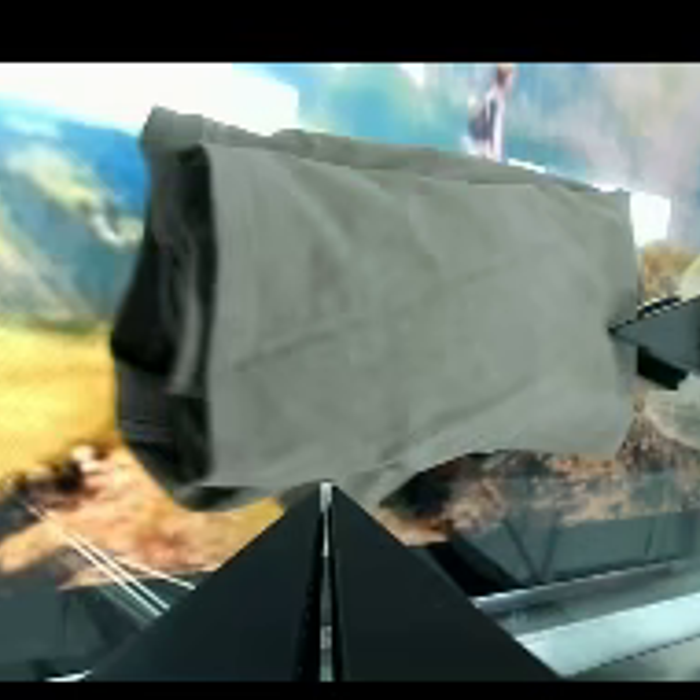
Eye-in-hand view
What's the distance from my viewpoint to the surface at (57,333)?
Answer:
Its depth is about 366 millimeters.
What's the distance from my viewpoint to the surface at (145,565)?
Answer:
Its depth is about 411 millimeters.
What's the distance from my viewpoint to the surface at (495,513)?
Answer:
Its depth is about 569 millimeters.
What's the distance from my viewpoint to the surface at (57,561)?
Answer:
Its depth is about 384 millimeters.
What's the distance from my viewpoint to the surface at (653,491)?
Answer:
Its depth is about 676 millimeters.
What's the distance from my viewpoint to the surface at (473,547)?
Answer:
Its depth is about 560 millimeters.
